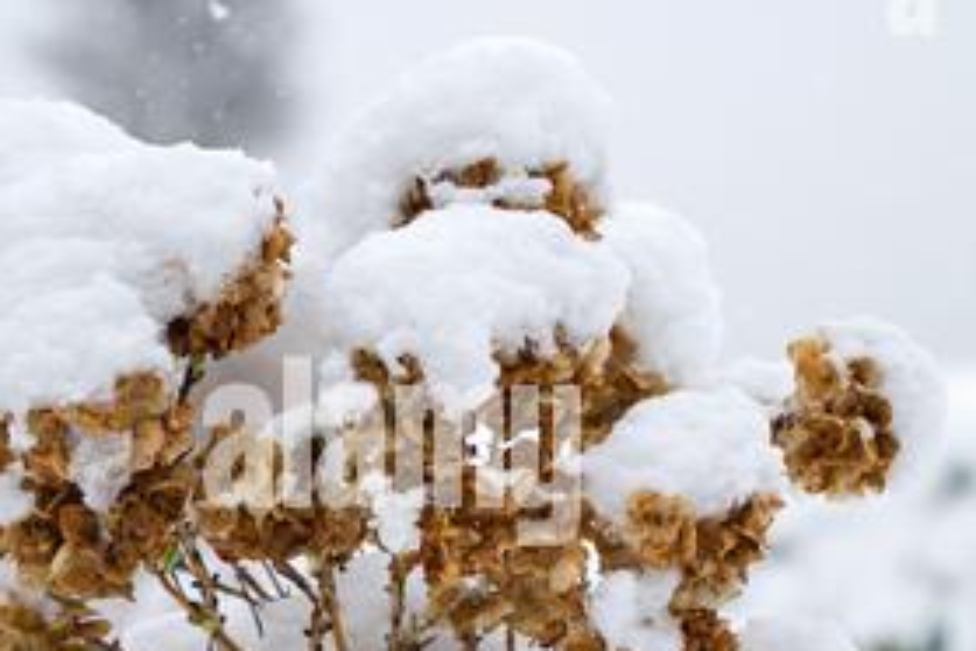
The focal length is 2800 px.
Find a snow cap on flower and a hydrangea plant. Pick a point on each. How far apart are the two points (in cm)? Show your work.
Snow cap on flower: pixel (467, 145), depth ≈ 157.6 cm
Hydrangea plant: pixel (355, 502), depth ≈ 146.7 cm
Gap in the image plane ≈ 21.0 cm
Depth gap = 157.6 - 146.7 = 10.9 cm
Straight-line distance = √(gap in the image plane² + depth gap²) = √(21.0² + 10.9²) = 23.7 cm
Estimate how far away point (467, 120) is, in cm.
157.8
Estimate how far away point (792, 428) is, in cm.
160.2
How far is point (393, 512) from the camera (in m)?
1.457
